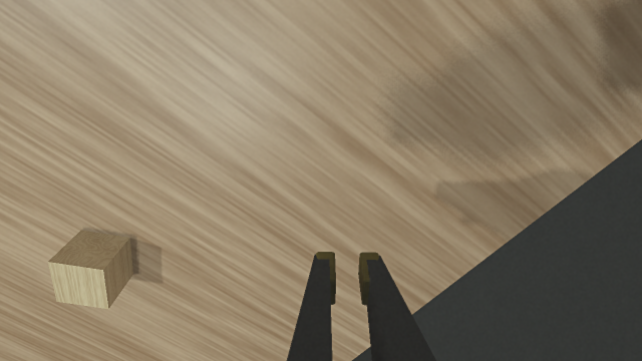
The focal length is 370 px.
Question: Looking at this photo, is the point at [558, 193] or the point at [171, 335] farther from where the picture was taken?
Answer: Probably the point at [171, 335].

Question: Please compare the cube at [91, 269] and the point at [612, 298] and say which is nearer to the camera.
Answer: The cube at [91, 269], by the look of it.

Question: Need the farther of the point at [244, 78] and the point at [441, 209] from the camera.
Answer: the point at [441, 209]

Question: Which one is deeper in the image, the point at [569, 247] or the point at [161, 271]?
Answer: The point at [569, 247].

